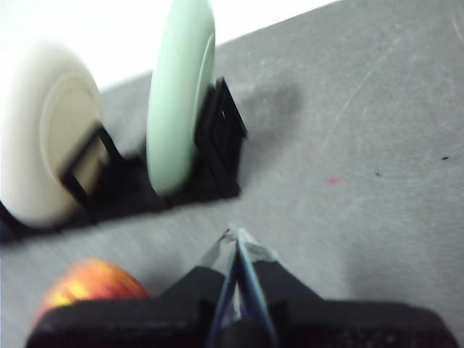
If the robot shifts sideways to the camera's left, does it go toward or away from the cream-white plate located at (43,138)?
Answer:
toward
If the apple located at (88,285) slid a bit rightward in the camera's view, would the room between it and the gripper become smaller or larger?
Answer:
smaller
